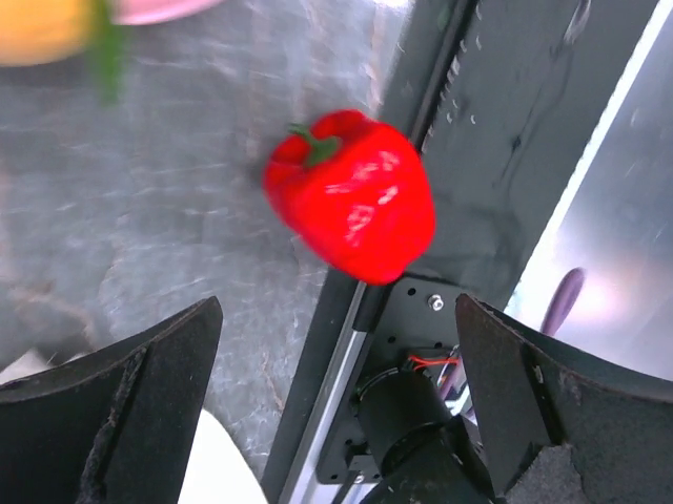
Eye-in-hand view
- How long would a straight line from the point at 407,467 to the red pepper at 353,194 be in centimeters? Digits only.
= 15.2
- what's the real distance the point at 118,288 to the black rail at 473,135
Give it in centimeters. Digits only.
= 23.2
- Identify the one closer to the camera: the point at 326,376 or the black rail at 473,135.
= black rail at 473,135
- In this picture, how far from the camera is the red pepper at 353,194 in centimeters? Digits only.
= 18.0
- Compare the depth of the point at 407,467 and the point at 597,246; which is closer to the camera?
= point at 407,467
